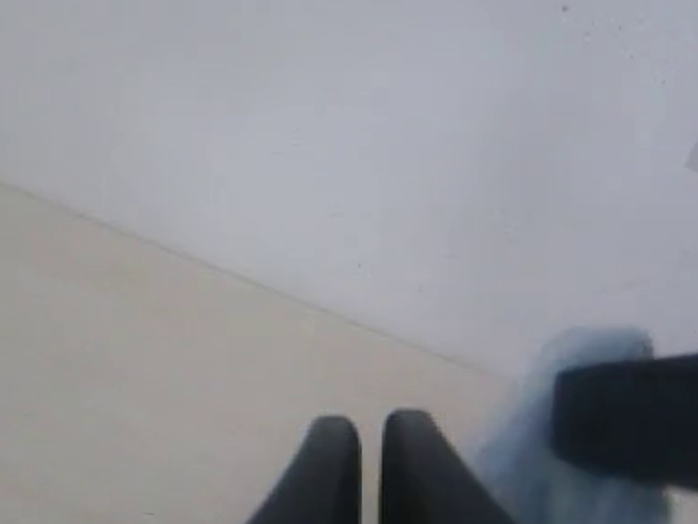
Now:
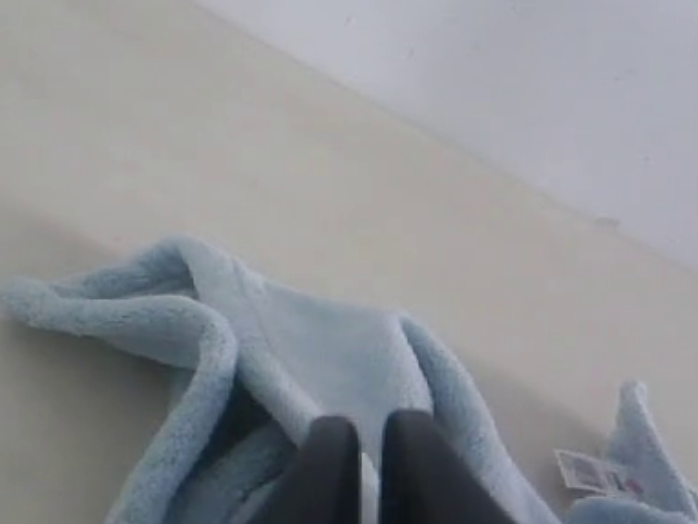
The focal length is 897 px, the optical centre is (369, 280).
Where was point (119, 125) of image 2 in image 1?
[154, 395]
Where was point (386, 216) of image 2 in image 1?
hidden
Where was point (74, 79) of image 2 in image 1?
[110, 357]
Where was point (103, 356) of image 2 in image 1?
out of view
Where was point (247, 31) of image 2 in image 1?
[267, 286]
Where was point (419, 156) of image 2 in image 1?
[440, 383]
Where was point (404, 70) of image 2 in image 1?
[416, 304]
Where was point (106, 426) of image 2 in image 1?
out of view
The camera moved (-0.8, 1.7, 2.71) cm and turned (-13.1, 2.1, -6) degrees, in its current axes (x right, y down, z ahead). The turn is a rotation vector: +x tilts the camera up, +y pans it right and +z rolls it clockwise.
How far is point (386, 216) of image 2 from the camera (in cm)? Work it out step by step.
In image 1: hidden, so can't triangulate
Estimated depth ≈ 57.2 cm
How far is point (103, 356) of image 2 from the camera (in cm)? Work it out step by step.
In image 1: out of view, so can't triangulate
Estimated depth ≈ 35.6 cm
